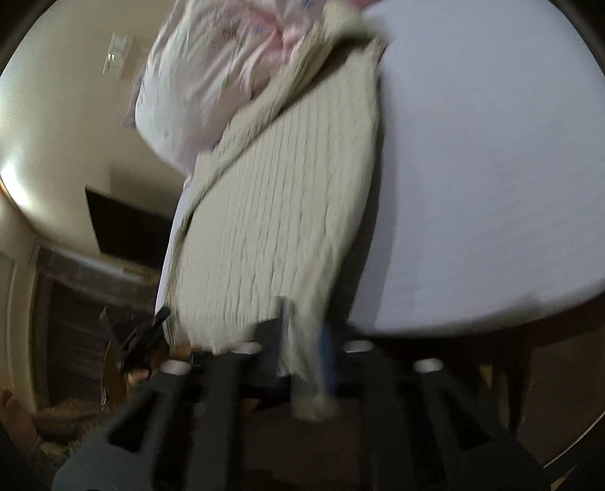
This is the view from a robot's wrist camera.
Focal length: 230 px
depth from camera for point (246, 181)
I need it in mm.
It's roughly 235 mm from the lens.
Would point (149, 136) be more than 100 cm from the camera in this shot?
No.
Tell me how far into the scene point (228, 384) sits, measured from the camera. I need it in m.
Its depth is about 0.061 m.
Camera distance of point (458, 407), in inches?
Its depth is about 1.8 in.
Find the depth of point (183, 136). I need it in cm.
I'd say 46.5 cm.
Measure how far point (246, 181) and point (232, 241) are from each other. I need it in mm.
Around 68 mm.
